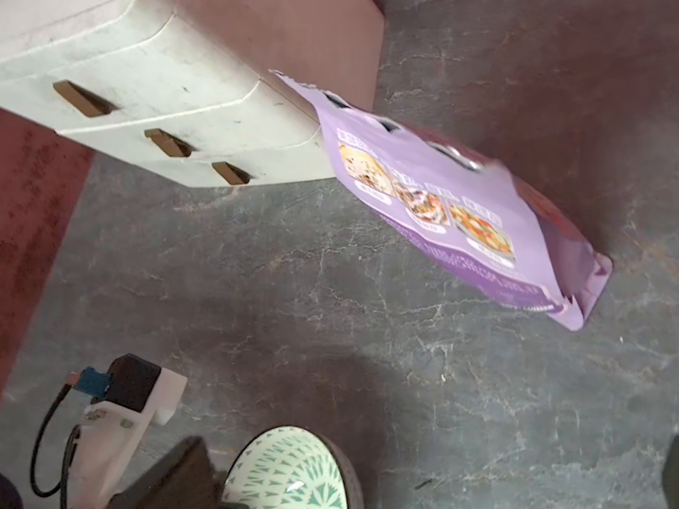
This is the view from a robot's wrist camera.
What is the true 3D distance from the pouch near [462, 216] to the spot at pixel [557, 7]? Roughly 28.9 centimeters in a straight line.
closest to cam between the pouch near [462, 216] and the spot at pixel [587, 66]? Going with the pouch near [462, 216].
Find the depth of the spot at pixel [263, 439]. Looks like 40.2 centimeters.
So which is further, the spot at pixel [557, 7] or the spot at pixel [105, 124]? The spot at pixel [105, 124] sits farther back.
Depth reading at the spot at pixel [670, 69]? About 33.5 centimeters.
